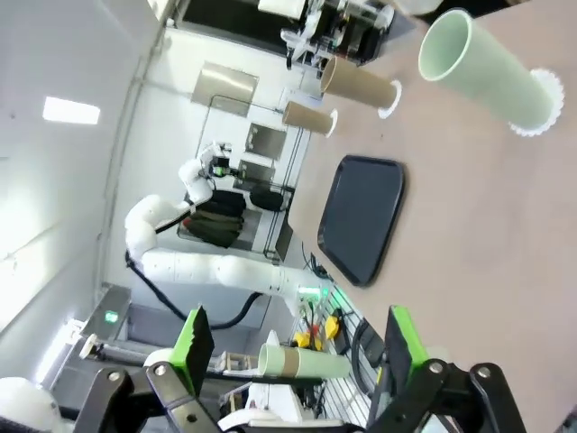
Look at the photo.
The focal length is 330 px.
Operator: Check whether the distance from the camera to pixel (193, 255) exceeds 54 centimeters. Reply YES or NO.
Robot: YES
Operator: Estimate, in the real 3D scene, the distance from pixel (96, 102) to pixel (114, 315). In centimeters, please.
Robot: About 290.7 centimeters apart.
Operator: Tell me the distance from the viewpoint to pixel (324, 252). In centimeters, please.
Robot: Its depth is about 84.3 centimeters.
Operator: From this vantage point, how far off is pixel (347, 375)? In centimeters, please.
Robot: 86.2 centimeters.
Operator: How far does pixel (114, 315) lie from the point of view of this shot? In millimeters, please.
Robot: The camera is 4101 millimeters from pixel (114, 315).
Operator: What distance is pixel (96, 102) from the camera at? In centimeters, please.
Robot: That's 295.3 centimeters.
